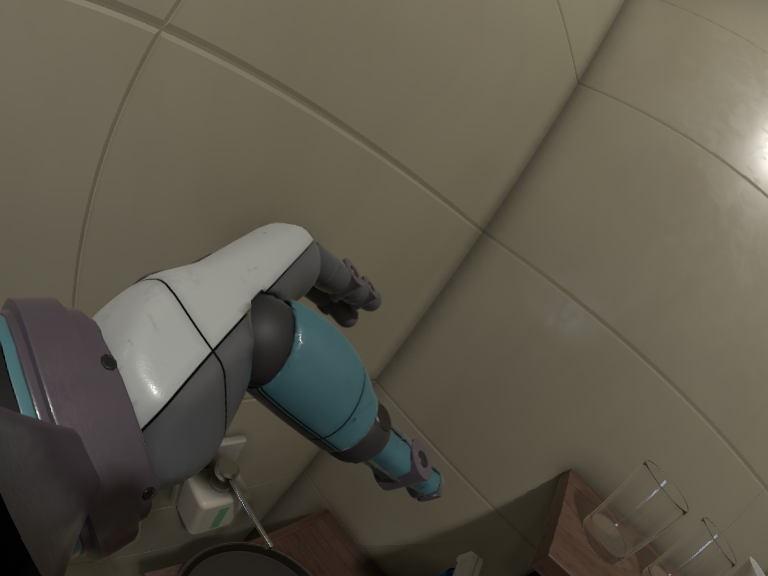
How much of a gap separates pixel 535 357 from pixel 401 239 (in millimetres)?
238

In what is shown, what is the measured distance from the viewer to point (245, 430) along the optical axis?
1.247 ft

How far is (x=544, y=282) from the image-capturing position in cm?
40.2

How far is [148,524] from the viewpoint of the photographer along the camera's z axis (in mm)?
364

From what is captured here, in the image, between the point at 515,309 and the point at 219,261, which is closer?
the point at 219,261

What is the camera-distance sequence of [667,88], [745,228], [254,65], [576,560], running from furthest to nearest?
[667,88] > [745,228] > [576,560] > [254,65]

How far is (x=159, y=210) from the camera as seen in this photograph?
16.6cm

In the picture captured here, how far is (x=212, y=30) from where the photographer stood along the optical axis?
0.120 meters

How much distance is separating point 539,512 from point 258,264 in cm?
48.8

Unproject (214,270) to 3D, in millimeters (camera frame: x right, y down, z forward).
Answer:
(-49, -5, 86)

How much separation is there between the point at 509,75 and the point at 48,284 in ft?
1.462

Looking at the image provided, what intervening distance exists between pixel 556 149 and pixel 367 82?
0.335 metres

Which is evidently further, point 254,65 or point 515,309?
point 515,309

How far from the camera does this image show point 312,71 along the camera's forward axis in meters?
0.174

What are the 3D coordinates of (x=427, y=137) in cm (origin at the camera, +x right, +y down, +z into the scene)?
(4.0, -13.8, 27.6)

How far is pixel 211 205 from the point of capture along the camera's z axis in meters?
0.189

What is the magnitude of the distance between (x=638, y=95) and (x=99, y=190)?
2.033 feet

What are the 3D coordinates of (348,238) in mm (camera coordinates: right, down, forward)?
(-32, -45, 295)

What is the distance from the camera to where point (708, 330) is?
26.0 cm

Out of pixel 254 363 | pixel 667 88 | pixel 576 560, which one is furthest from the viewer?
pixel 667 88

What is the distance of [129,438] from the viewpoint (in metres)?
0.046

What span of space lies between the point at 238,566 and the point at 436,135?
66.6cm

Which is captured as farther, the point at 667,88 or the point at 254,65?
the point at 667,88
